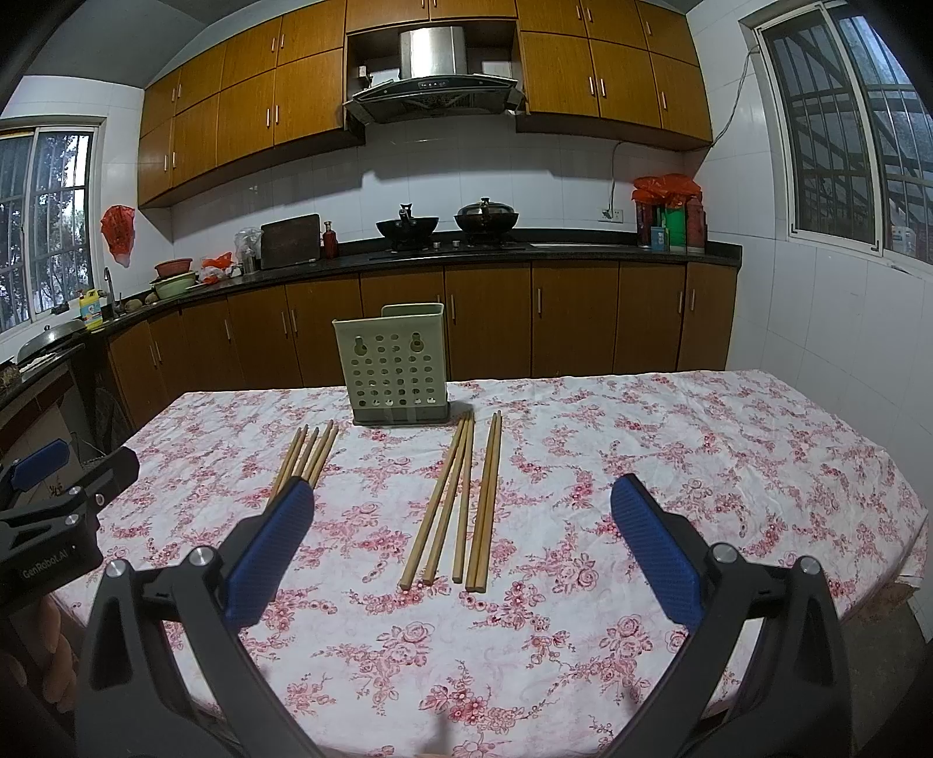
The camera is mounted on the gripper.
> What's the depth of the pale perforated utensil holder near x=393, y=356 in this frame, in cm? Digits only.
42.9
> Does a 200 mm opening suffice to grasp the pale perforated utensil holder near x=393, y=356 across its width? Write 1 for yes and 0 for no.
1
